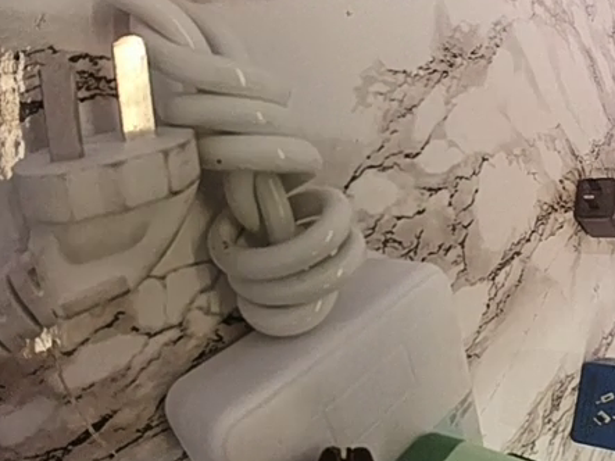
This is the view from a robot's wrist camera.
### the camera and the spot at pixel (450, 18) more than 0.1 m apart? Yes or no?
yes

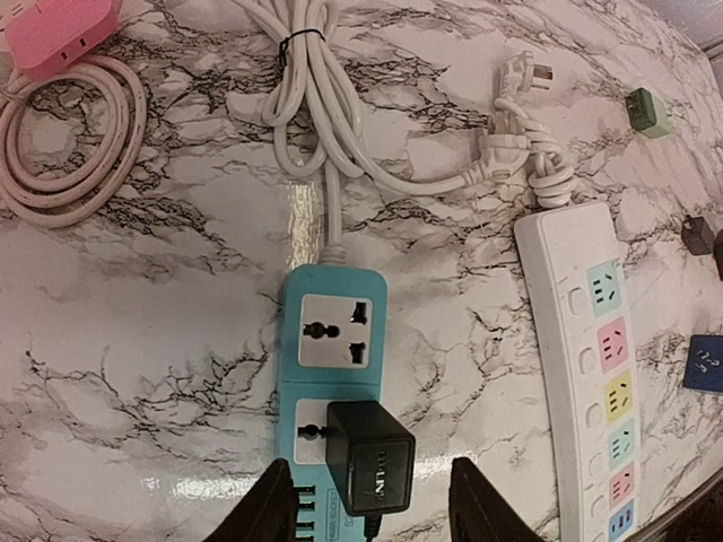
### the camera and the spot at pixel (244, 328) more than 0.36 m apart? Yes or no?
no

